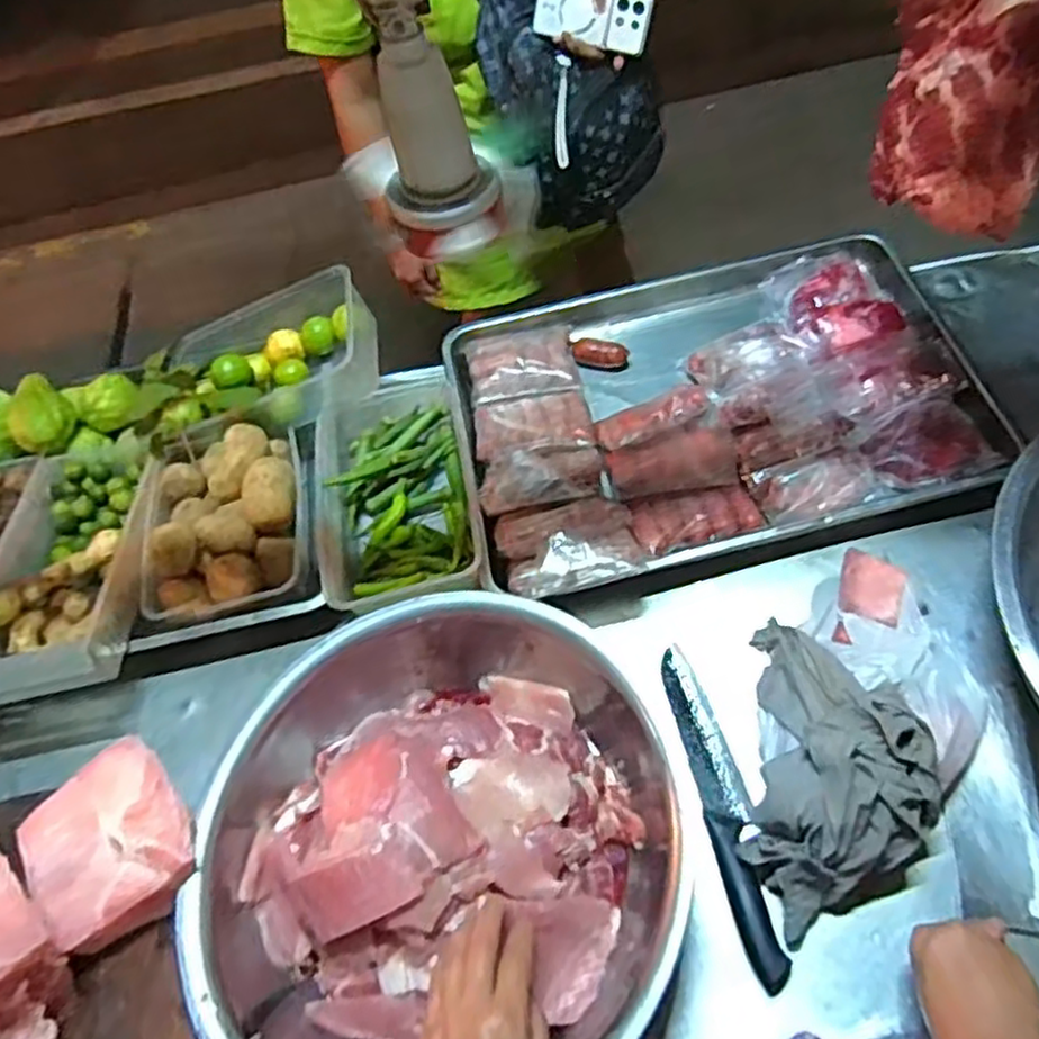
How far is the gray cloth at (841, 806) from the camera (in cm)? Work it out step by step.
Opposite edges: (803, 630), (791, 951)
True span ~ 26.3 cm
Span in the image = sqrt((803 - 791)**2 + (951 - 630)**2) = 321 px
Focal length ~ 800 px
Distance from the camera = focal length * true span / span in the image = 800 * 26.3 / 321 = 65.5 cm
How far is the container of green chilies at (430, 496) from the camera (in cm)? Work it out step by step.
Opposite edges: (386, 378), (426, 591)
True span ~ 23.5 cm
Span in the image = sqrt((426 - 386)**2 + (591 - 378)**2) = 217 px
Distance from the camera = focal length * true span / span in the image = 800 * 23.5 / 217 = 86.6 cm
